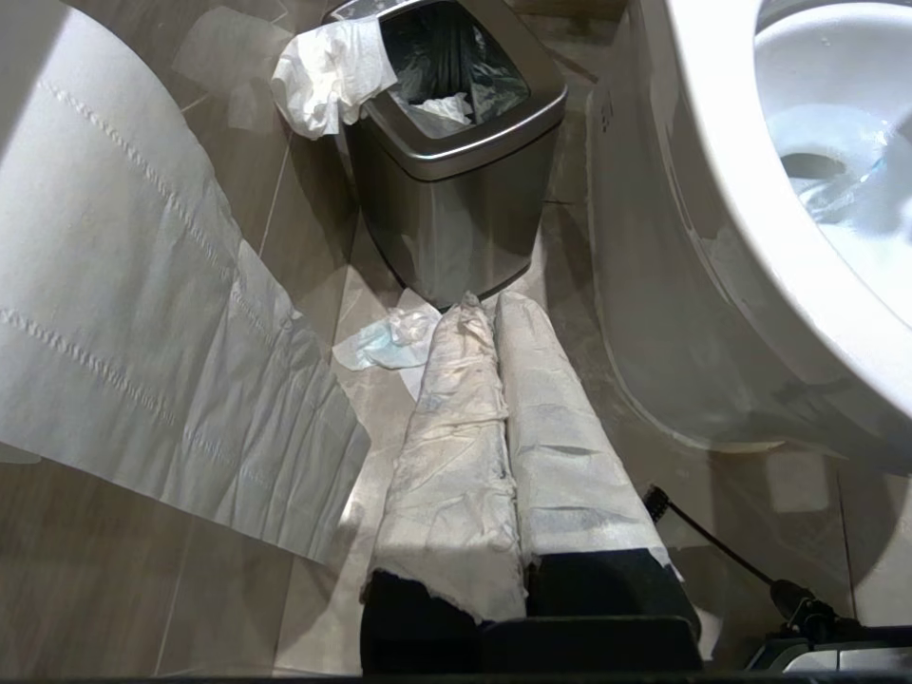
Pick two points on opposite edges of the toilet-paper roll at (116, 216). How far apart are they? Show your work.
True size ≈ 10.2 cm
Edge pixels: (50, 458), (155, 77)
Size in pixels = sqrt((155 - 50)^2 + (458 - 77)^2) = 395 px
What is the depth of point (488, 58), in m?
0.607
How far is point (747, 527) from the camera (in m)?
0.700
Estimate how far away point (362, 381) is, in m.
0.770
